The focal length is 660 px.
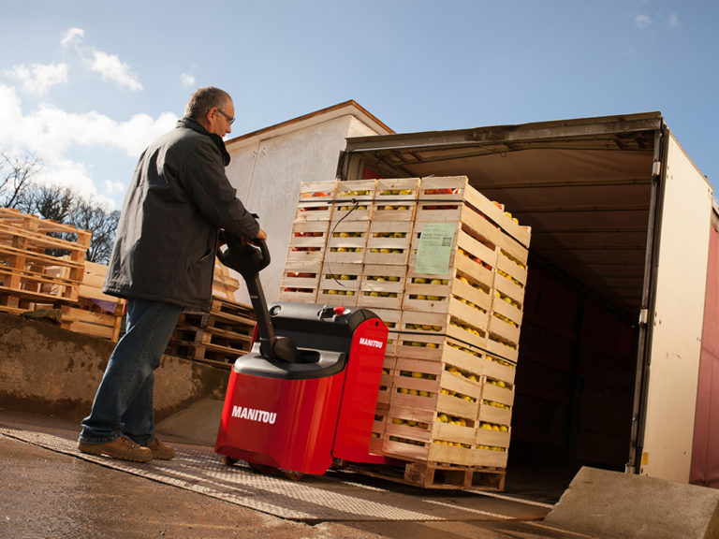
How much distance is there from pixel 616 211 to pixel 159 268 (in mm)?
7616

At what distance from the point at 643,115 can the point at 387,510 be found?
4467 mm

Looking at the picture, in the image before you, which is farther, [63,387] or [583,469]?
[63,387]

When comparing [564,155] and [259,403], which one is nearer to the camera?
[259,403]

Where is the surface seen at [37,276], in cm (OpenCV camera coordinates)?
(-348, 8, 720)

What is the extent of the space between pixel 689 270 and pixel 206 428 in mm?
5182

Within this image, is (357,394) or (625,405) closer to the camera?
(357,394)

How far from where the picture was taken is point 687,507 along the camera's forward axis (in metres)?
4.53

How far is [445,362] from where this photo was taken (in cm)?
504

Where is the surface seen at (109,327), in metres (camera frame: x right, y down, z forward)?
(-2.94, 0.69, 7.80)

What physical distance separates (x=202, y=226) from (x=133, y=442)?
1.29 metres

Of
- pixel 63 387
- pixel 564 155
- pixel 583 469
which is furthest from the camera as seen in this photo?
pixel 564 155

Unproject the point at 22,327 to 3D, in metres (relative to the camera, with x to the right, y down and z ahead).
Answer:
(-3.14, 0.54, 6.18)

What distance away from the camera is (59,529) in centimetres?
208

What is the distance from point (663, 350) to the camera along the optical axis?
6.02 metres

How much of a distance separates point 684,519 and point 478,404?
1.72 meters

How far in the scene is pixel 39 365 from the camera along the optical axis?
246 inches

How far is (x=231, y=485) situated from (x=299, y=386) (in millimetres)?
941

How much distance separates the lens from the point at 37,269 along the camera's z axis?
8383 millimetres

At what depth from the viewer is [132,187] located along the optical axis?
13.2ft

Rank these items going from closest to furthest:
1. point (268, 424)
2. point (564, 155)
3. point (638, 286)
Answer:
1. point (268, 424)
2. point (564, 155)
3. point (638, 286)

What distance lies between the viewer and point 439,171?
28.5 ft

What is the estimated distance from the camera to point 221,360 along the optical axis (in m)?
8.52
